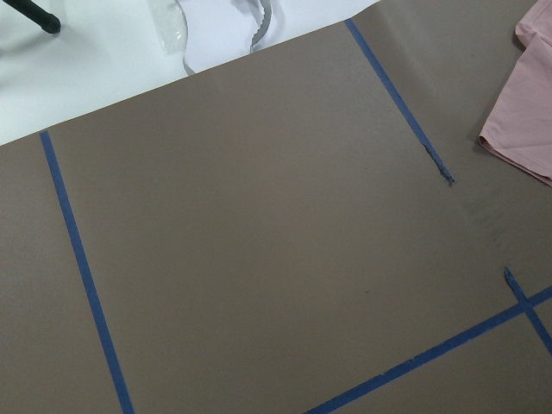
Can you tell me which is farther away, point column 25, row 116 or point column 389, row 66? point column 25, row 116
Distance from camera: which is greater, point column 508, row 399 or point column 546, row 90? point column 546, row 90
Point column 305, row 149 — depth? around 46.6 centimeters
